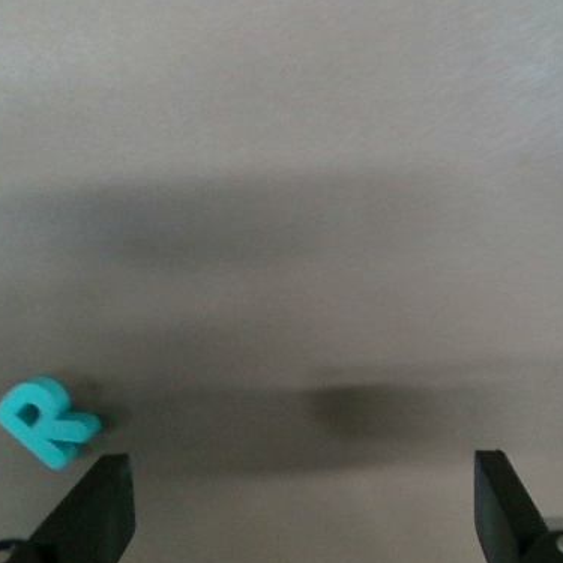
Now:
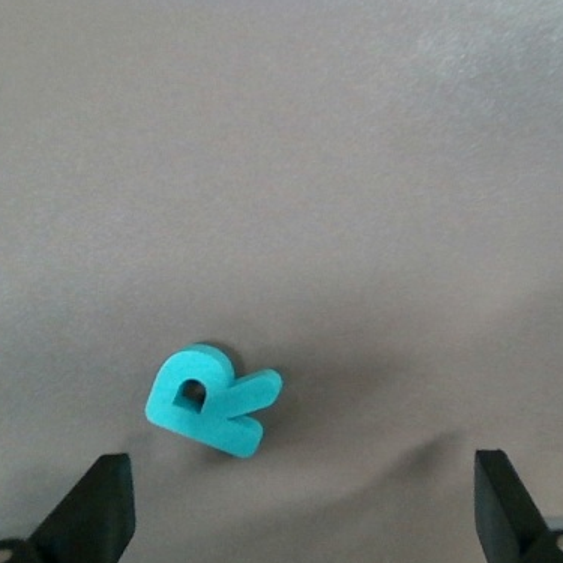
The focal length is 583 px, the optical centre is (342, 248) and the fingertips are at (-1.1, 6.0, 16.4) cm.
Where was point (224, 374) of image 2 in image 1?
[55, 407]
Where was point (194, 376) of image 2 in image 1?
[33, 401]
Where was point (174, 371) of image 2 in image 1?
[19, 394]
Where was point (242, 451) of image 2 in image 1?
[53, 464]
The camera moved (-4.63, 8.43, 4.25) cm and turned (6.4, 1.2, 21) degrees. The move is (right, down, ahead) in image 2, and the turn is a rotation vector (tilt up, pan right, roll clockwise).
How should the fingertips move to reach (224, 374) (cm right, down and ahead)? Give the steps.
In image 1: (55, 407)
Lens distortion: small
Without the rotation = (55, 407) rotated by (-6.4, -1.2, -21) degrees = (119, 582)
Disparity in y = 582 - 374 = 208 px
Pixels from centre = 582 - 248 = 334 px
Depth = (focal length * move down - pixels from centre * move ahead) / disparity = (583 * 8.43 - 334 * 4.25) / 208 = (4914.69 - 1419.5) / 208 = 3495.19 / 208 = 16.8 cm
Right of the camera = (x - centre x) * depth / focal length = (224 - 342) * 16.8 / 583 = -3.4 cm
Down from the camera = (y - centre y) * depth / focal length = (374 - 248) * 16.8 / 583 = 3.6 cm
From the fingertips = (right, down, depth) - fingertips = (-3.4, 3.6, 16.8) - (-1.1, 6.0, 16.4) = (-2.3, -2.4, 0.4) cm
Between the fingers? no
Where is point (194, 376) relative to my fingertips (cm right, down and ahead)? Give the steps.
In image 1: (33, 401)
Lens distortion: small
Without the rotation = (33, 401) rotated by (-6.4, -1.2, -21) degrees = (95, 584)
Disparity in y = 584 - 376 = 208 px
Pixels from centre = 584 - 248 = 336 px
Depth = (focal length * move down - pixels from centre * move ahead) / disparity = (583 * 8.43 - 336 * 4.25) / 208 = (4914.69 - 1428) / 208 = 3486.69 / 208 = 16.8 cm
Right of the camera = (x - centre x) * depth / focal length = (194 - 342) * 16.8 / 583 = -4.3 cm
Down from the camera = (y - centre y) * depth / focal length = (376 - 248) * 16.8 / 583 = 3.7 cm
From the fingertips = (right, down, depth) - fingertips = (-4.3, 3.7, 16.8) - (-1.1, 6.0, 16.4) = (-3.2, -2.3, 0.4) cm
Between the fingers? no
